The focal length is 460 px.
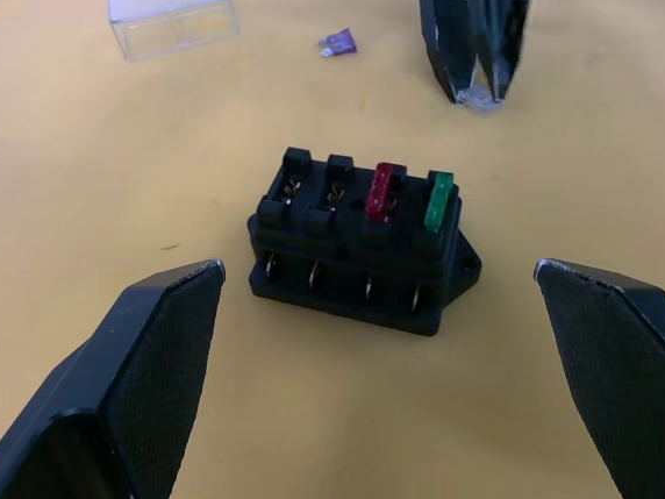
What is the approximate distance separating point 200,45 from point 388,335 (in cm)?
20.2

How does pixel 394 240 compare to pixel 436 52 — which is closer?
pixel 394 240

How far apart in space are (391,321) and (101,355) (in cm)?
9.9

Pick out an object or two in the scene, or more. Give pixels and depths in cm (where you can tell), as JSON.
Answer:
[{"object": "red fuse", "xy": [381, 189], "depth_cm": 13.6}, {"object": "green fuse", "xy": [436, 201], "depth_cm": 13.1}, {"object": "purple fuse", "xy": [338, 44], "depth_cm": 24.5}, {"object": "clear cover", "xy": [171, 15]}]

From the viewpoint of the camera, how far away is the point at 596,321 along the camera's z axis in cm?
8.0

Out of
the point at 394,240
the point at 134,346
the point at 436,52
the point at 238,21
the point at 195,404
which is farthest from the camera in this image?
the point at 238,21

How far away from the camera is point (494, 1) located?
18.2 centimetres

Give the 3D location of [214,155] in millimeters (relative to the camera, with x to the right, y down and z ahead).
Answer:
(-53, -42, 206)

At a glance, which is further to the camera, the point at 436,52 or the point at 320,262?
the point at 436,52

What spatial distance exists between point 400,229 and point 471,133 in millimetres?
95

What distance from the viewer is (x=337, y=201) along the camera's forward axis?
0.148m

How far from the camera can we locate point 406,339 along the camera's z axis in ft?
0.505

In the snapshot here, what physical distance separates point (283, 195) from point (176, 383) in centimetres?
8.6

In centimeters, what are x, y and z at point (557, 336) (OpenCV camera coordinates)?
(4.7, 1.8, 9.6)

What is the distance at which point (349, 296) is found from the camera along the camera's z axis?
149 mm

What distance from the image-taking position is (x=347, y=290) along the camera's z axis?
0.150 m

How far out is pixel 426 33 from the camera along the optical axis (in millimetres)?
212

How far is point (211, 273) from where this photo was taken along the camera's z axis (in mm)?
97
